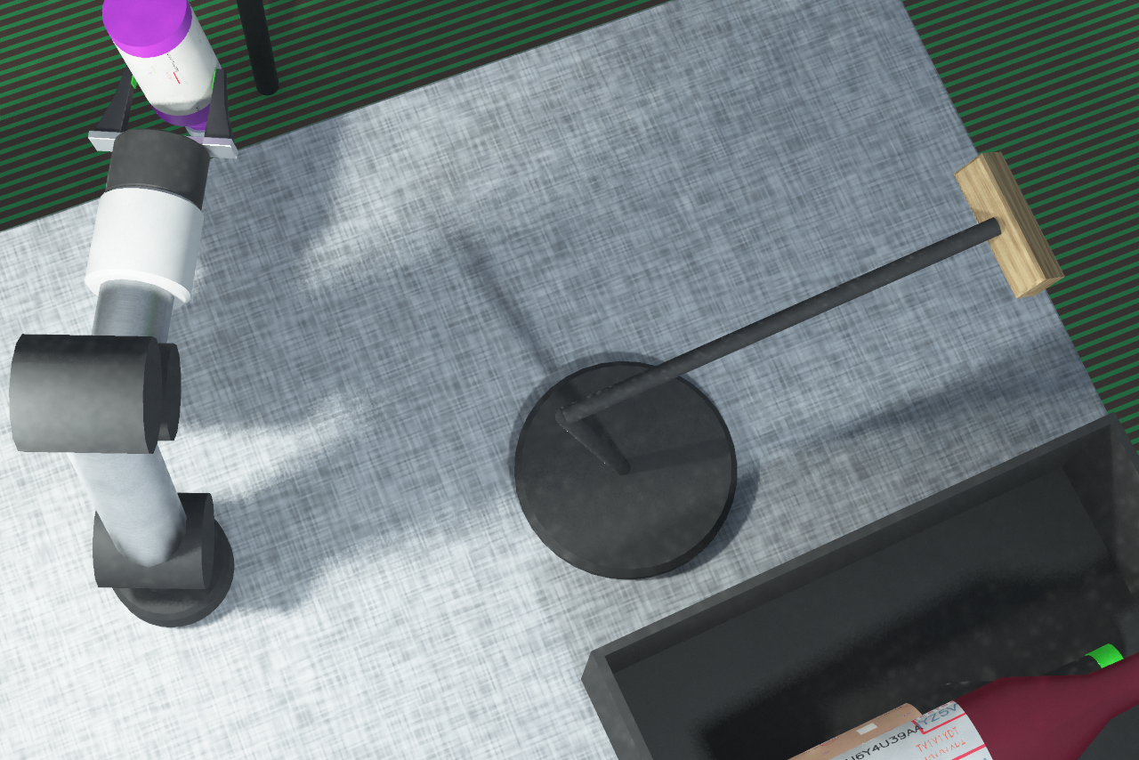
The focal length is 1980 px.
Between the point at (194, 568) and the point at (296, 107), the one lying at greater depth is the point at (296, 107).
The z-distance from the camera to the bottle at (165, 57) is 4 ft.
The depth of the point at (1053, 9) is 8 ft.
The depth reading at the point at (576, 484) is 5 ft.
